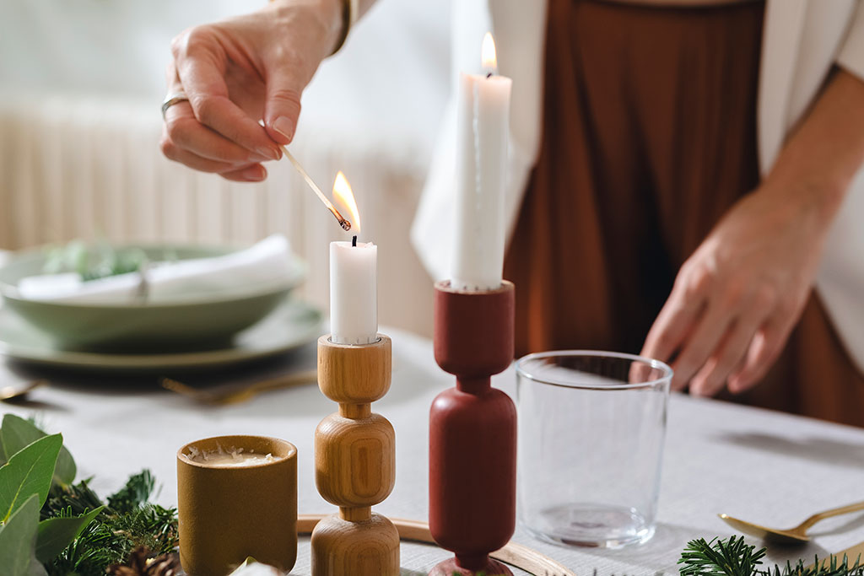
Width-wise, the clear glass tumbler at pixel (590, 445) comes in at 6.9 centimetres.
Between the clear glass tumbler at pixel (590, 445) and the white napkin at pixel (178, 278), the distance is 38.8 centimetres.
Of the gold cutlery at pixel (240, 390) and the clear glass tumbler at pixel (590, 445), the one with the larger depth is the gold cutlery.
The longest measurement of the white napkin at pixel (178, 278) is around 19.3 centimetres.
